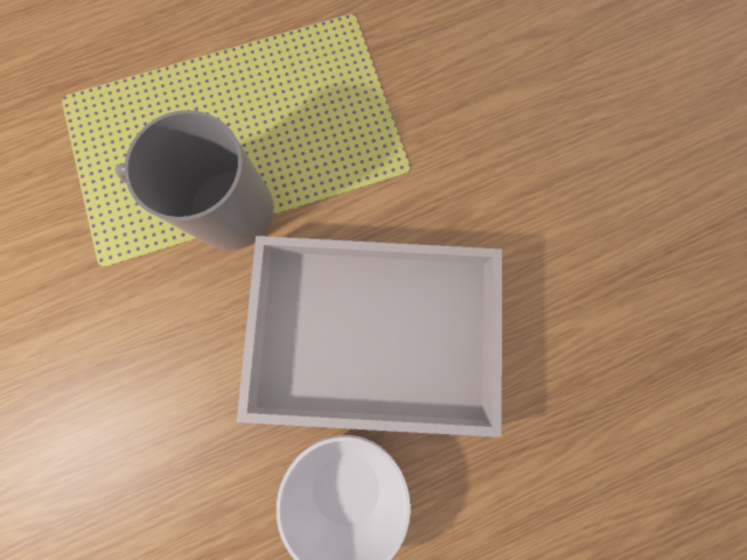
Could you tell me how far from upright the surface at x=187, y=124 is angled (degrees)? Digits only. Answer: 1
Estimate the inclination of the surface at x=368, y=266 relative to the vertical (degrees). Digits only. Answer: 90
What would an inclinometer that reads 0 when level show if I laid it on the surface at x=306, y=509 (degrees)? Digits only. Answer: 41
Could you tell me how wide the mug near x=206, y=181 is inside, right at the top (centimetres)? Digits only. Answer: 8.9
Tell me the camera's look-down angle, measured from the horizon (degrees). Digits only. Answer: 81
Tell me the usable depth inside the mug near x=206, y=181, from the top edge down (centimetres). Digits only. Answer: 10.7
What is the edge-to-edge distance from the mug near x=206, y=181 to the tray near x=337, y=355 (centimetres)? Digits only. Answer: 1.0
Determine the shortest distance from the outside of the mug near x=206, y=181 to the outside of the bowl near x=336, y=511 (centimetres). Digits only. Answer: 20.6
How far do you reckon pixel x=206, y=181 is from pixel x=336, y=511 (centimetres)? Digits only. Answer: 36.4
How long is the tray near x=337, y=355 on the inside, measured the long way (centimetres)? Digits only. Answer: 22.3
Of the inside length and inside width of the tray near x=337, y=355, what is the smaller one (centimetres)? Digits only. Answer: 15.7
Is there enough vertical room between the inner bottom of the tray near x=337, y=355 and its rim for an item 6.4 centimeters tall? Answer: No
